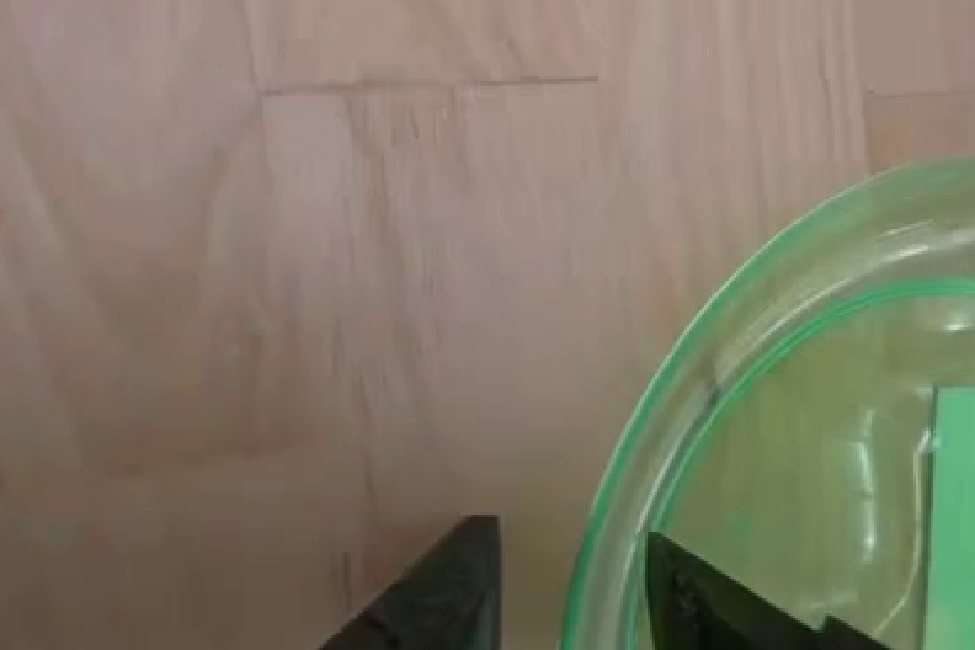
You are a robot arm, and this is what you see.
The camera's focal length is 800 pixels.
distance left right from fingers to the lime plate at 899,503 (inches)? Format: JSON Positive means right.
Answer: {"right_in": 2.2}
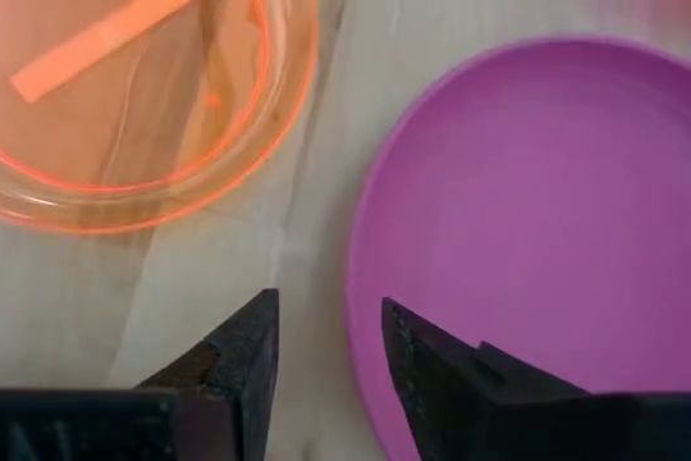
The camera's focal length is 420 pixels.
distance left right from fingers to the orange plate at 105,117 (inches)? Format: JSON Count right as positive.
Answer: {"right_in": -3.1}
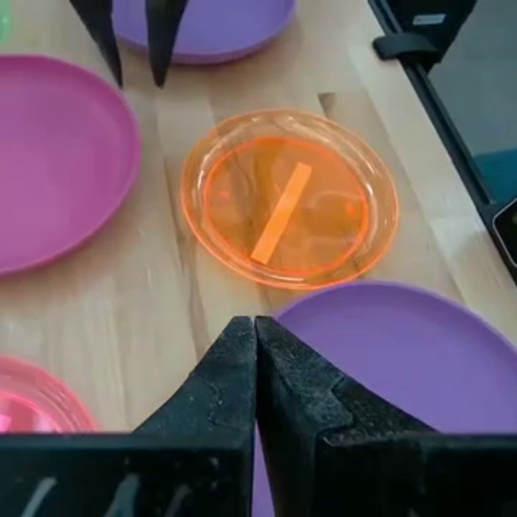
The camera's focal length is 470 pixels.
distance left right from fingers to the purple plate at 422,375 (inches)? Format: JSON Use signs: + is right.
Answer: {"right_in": 4.7}
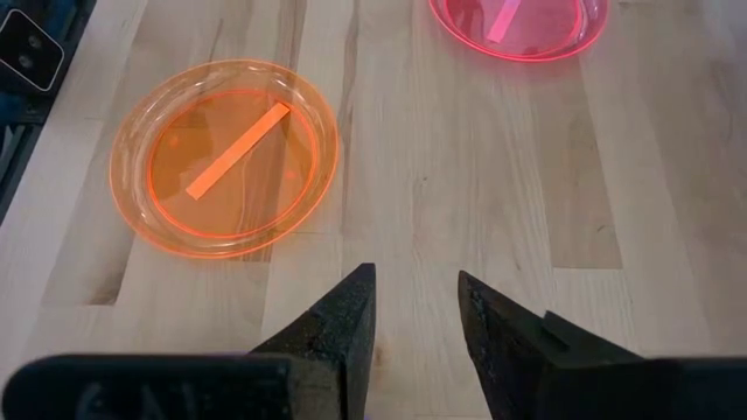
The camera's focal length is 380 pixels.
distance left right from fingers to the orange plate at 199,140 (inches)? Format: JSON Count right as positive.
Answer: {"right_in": -5.6}
